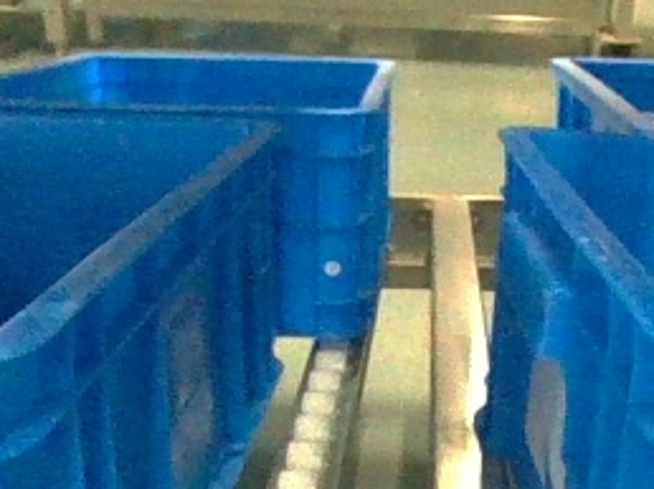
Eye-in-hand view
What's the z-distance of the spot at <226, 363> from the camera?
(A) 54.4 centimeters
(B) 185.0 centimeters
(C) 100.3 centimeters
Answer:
(A)
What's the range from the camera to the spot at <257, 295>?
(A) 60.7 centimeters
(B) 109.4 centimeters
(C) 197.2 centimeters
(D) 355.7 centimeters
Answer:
(A)
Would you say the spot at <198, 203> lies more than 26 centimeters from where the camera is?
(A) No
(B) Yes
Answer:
(B)
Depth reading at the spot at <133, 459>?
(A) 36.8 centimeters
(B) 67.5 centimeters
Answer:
(A)
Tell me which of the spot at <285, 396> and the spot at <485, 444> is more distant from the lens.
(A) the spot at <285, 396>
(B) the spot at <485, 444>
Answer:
(A)
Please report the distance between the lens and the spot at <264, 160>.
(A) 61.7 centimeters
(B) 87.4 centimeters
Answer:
(A)
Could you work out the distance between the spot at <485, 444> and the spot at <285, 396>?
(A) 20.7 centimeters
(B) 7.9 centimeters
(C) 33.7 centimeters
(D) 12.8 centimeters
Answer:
(A)
